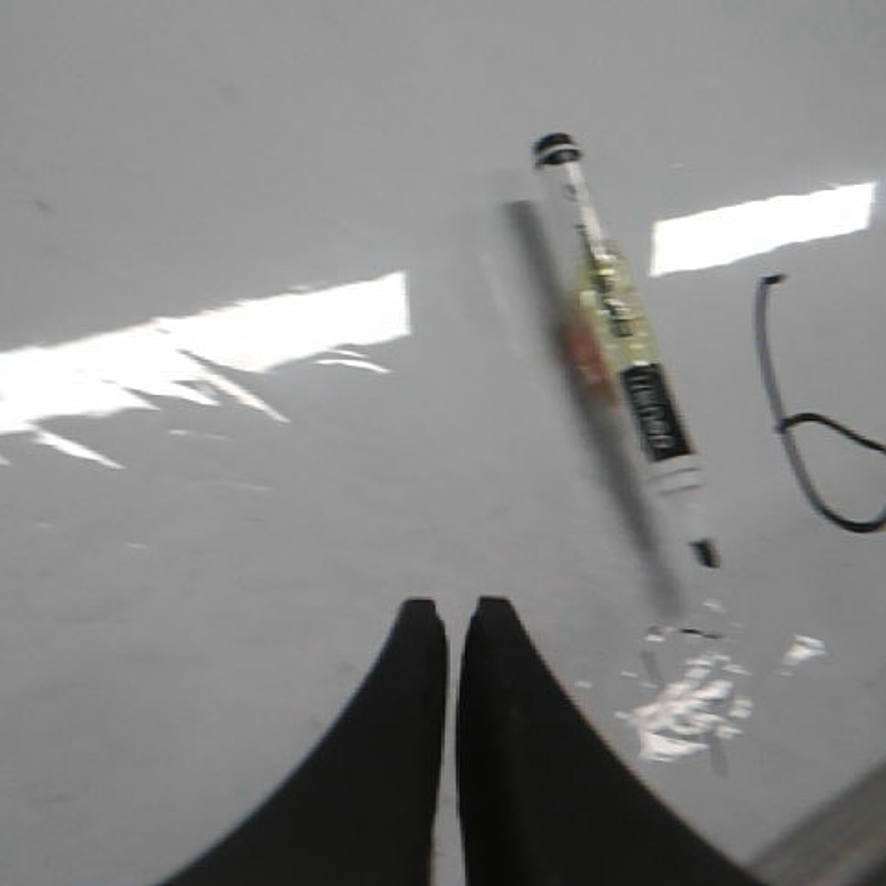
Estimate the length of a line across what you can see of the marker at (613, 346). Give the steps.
Physical span ≈ 13.9 cm
Edge pixels: (535, 144), (696, 558)
Span in pixels = sqrt((696 - 535)^2 + (558 - 144)^2) = 444 px
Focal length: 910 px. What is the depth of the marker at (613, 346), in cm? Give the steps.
Distance = focal length * physical span / span in pixels = 910 * 13.9 / 444 = 28.5 cm
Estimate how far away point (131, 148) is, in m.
0.25
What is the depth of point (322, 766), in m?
0.08
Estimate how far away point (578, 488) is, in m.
0.27
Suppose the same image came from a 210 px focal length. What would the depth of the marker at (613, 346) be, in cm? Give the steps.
Distance = focal length * physical span / span in pixels = 210 * 13.9 / 444 = 6.6 cm
